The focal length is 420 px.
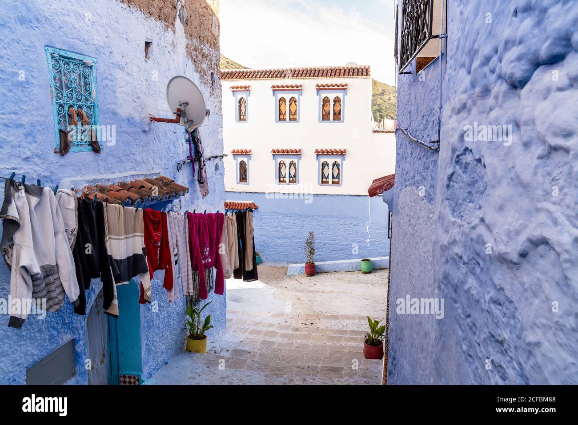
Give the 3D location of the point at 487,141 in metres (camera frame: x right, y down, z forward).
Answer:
(1.14, -0.41, 2.44)

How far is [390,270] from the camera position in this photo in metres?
8.14

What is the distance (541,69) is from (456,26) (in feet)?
4.94

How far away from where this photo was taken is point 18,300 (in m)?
3.63

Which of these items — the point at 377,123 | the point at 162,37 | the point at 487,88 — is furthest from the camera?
the point at 377,123

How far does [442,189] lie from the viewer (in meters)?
3.33

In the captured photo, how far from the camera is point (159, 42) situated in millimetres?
7633

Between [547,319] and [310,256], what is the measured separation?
57.8 feet

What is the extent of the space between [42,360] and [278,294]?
10930 mm

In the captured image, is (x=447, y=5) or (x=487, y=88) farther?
(x=447, y=5)

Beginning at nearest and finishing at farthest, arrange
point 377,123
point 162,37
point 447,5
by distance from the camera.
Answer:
point 447,5
point 162,37
point 377,123

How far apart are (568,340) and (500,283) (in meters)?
0.64

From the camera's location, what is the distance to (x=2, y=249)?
143 inches

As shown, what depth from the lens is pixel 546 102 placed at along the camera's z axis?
5.85 ft

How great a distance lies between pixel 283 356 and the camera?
9164 mm

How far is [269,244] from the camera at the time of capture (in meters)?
21.4

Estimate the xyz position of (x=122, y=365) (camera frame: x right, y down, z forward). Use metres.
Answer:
(-2.87, 2.63, 7.29)

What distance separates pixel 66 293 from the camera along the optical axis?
13.4 feet

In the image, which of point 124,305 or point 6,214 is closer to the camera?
point 6,214

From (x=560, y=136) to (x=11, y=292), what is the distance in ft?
13.2

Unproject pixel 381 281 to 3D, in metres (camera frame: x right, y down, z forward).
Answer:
(3.62, 2.70, 16.62)

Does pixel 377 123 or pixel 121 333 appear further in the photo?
pixel 377 123
